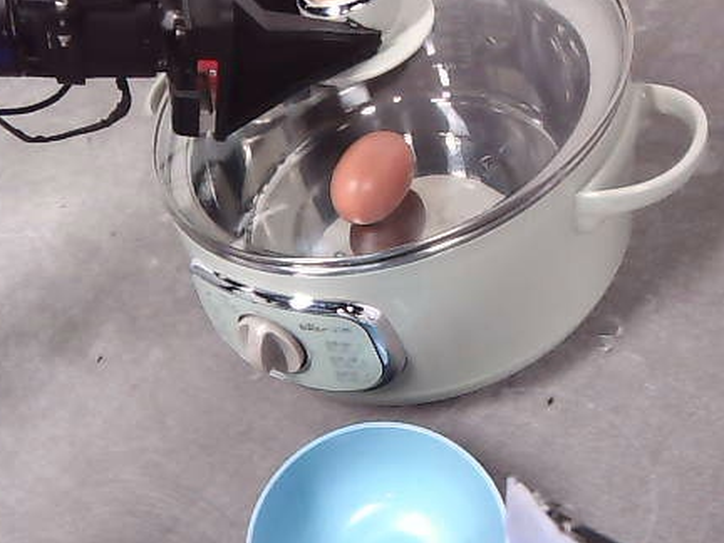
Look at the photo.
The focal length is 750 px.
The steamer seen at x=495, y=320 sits 252 mm from the gripper's fingertips.
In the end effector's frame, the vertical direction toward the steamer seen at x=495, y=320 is down.
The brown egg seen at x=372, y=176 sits 323 mm from the gripper's fingertips.
